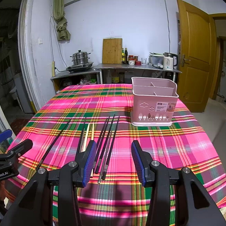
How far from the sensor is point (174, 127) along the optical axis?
0.325 meters

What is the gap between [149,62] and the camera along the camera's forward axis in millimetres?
1574

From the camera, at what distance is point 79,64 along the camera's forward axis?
1.374m

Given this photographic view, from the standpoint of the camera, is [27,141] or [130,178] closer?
[27,141]

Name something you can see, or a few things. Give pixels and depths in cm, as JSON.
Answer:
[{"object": "cloth", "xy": [165, 147], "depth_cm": 26.4}, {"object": "chopsticks", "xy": [106, 139], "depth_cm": 30.8}, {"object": "empty pink basket", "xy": [154, 102], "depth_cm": 30.2}]

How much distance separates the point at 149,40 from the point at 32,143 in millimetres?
1893

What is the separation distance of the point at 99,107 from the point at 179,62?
1489mm

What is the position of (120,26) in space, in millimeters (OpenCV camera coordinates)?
(112, -1392, 1304)

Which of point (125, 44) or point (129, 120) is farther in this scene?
point (125, 44)

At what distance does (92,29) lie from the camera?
1.350 metres

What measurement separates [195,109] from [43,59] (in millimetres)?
2626

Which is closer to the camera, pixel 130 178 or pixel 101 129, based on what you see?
pixel 130 178

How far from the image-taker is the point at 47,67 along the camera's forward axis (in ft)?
3.920

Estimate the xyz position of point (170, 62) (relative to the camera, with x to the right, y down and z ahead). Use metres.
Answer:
(0.745, -0.672, 1.135)

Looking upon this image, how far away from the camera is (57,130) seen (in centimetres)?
34.7

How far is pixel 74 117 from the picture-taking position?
410 mm

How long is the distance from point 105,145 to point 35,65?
1371 millimetres

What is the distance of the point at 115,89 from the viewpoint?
653 millimetres
